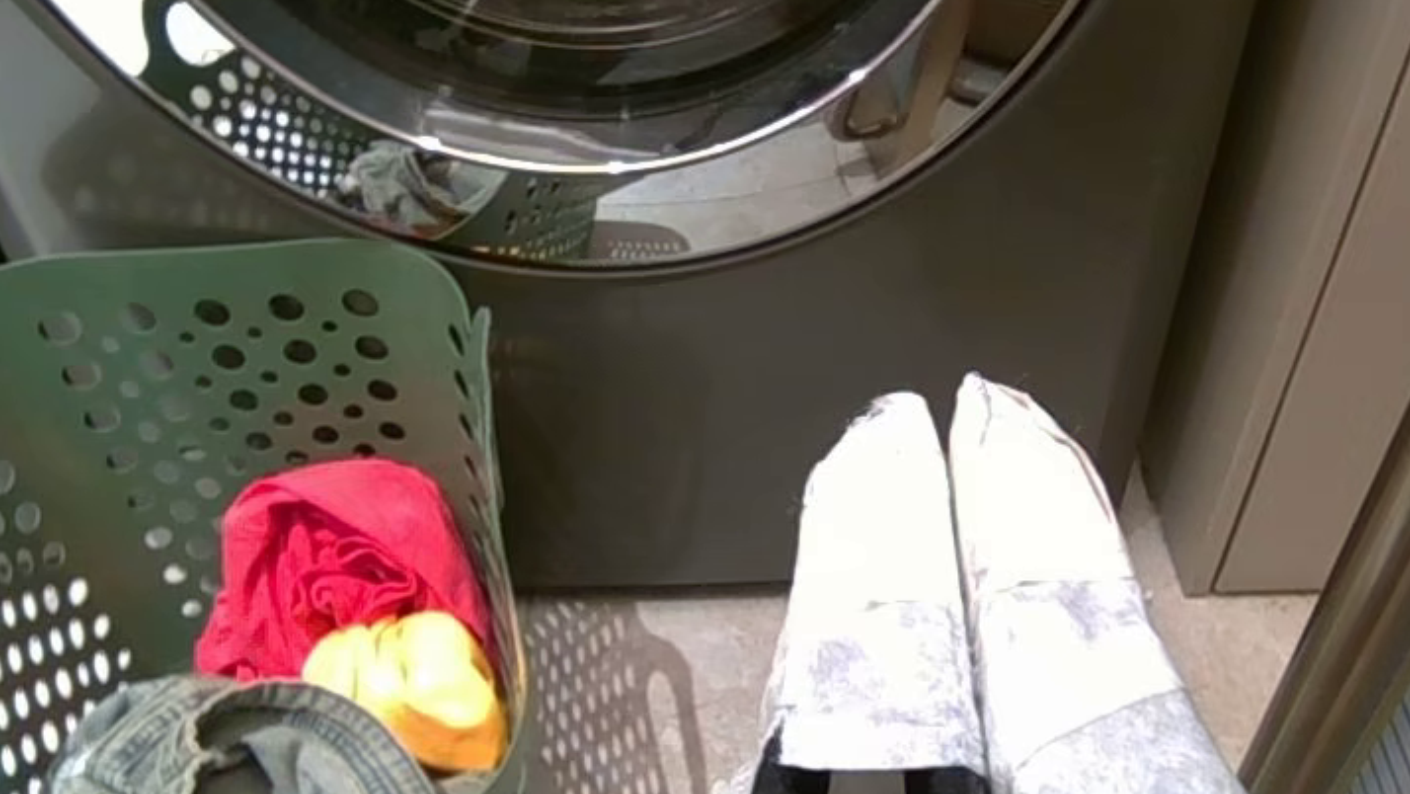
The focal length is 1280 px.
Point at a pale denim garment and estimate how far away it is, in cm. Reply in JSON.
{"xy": [224, 775], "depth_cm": 60.1}
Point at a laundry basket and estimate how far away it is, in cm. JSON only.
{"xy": [99, 384], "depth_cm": 67.7}
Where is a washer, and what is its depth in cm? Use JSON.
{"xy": [741, 44], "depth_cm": 60.2}
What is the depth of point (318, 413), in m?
0.720
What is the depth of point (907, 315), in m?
0.718
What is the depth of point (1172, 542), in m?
0.904
